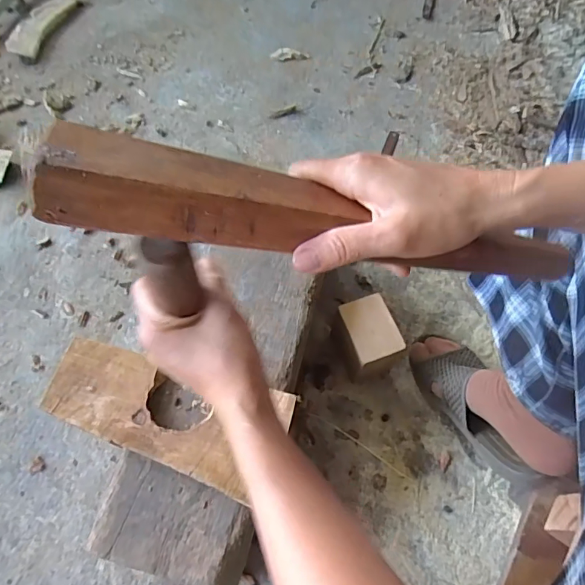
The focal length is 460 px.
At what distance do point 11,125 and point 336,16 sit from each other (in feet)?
2.36

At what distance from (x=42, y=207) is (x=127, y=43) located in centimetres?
91.2

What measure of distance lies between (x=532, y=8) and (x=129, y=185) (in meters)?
1.10

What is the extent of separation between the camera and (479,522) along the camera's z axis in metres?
0.57

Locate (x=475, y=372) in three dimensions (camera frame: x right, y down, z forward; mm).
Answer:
(233, 102, 585)

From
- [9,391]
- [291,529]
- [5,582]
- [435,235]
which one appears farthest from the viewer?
[9,391]

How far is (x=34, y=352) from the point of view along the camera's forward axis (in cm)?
66.6

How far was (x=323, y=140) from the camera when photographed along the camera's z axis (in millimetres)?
857

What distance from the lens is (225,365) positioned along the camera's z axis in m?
0.30

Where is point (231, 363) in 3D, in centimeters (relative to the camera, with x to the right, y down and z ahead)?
(-4.0, 4.7, 30.5)

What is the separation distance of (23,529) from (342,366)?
0.45 metres

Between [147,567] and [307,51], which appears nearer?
[147,567]

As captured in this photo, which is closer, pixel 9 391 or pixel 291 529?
pixel 291 529

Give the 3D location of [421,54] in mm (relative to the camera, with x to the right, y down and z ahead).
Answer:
(272, -498, 961)

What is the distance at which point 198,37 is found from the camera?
3.214 feet

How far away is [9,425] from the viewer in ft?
2.04

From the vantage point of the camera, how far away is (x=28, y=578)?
0.54 metres

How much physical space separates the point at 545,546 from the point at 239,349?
1.382 ft

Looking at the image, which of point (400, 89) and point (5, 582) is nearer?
point (5, 582)

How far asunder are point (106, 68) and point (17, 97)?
17.7 centimetres

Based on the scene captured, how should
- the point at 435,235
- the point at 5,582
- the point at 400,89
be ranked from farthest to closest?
the point at 400,89, the point at 5,582, the point at 435,235

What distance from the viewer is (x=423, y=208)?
0.860 feet

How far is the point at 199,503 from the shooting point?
1.490 feet
